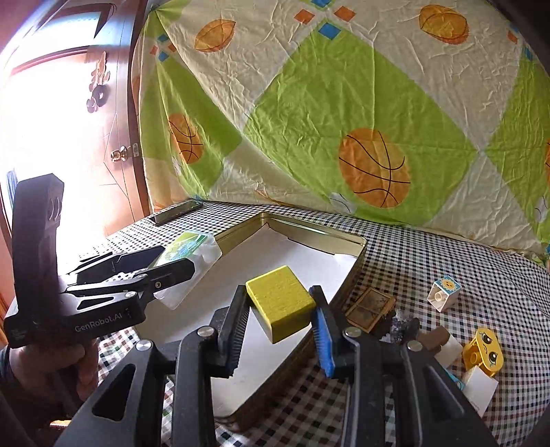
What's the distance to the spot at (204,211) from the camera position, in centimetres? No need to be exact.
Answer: 56 centimetres
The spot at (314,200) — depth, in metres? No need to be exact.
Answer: 0.49 metres
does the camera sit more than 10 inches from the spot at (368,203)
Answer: yes
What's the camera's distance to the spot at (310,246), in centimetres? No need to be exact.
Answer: 36 centimetres
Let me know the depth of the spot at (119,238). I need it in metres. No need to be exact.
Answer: 0.43 metres
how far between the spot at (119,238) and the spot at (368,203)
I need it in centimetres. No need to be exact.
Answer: 60 centimetres
